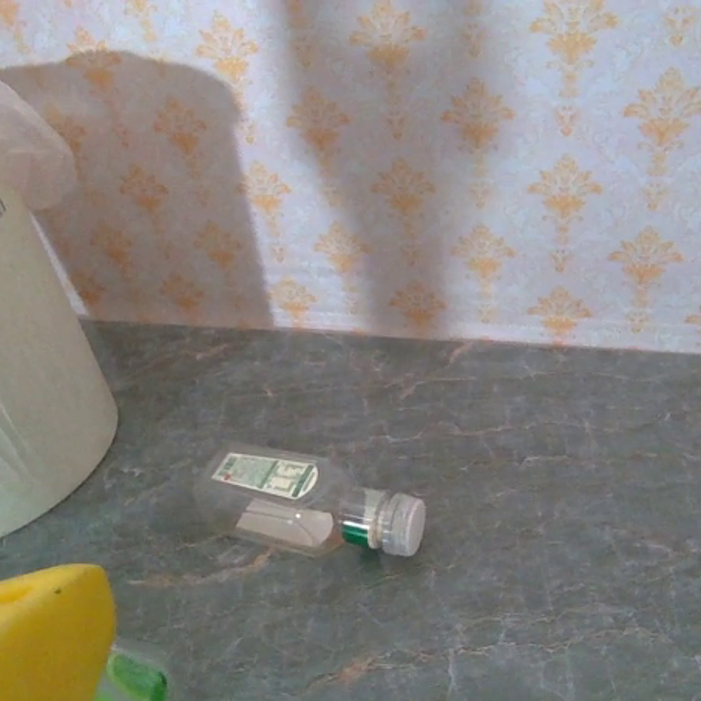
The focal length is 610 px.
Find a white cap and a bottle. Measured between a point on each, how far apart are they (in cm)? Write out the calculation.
White cap: pixel (402, 518), depth ~ 40.0 cm
Bottle: pixel (286, 501), depth ~ 40.7 cm
Difference across the image ~ 7.9 cm
Depth difference = 40.7 - 40.0 = 0.7 cm
Total distance = sqrt(difference across the image**2 + depth difference**2) = sqrt(7.9**2 + 0.7**2) = 7.9 cm
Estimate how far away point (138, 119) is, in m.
0.57
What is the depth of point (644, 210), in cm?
49.9
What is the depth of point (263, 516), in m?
0.41
